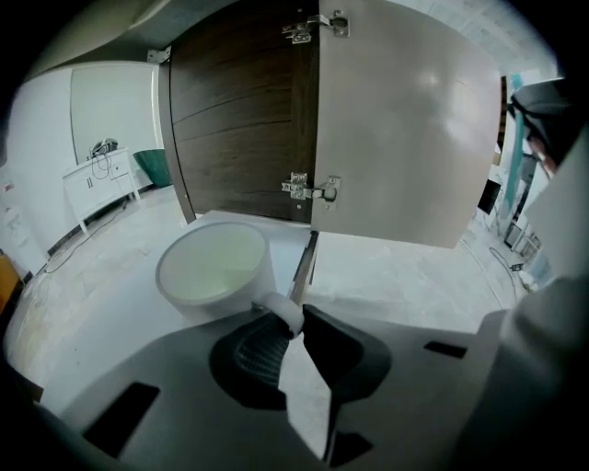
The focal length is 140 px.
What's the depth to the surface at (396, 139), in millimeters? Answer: 156 millimeters.
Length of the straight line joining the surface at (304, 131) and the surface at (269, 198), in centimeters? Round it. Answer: 15 centimeters.
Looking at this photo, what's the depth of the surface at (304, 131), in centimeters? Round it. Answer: 20 centimeters.
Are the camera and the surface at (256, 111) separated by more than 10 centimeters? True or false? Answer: True.
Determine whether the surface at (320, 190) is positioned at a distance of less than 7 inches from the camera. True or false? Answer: False.
